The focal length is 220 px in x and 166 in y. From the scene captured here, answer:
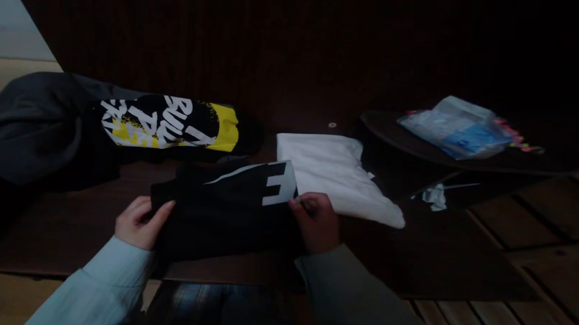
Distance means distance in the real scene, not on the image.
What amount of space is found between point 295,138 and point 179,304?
53.3cm

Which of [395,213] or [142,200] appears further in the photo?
[395,213]

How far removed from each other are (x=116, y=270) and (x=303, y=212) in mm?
253

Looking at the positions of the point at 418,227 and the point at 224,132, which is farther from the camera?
the point at 418,227

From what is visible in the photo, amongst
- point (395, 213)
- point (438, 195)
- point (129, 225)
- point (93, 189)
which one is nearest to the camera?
point (129, 225)

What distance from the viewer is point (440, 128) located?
506 mm

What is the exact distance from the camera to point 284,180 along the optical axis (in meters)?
0.348

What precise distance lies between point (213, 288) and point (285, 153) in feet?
1.376

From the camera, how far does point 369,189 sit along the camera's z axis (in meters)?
0.533

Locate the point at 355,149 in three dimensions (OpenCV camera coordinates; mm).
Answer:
(158, -45, 649)

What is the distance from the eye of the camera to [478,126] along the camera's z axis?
505 millimetres

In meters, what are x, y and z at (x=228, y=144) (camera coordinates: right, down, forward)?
(-0.129, -0.054, 0.464)

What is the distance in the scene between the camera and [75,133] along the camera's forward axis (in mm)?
322

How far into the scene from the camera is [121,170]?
0.383 metres

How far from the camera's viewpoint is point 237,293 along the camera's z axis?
0.466 metres

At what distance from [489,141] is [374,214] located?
243 mm

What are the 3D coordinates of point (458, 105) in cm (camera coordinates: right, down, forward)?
(29.5, -14.0, 51.9)

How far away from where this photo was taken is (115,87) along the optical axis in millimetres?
371

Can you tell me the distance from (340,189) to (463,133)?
0.240 meters

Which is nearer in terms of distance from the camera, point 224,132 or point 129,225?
point 129,225

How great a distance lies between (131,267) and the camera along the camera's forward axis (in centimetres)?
21.2

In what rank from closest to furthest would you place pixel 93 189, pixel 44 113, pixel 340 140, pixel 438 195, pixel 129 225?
pixel 129 225
pixel 44 113
pixel 93 189
pixel 340 140
pixel 438 195

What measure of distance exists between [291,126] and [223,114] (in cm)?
23.0
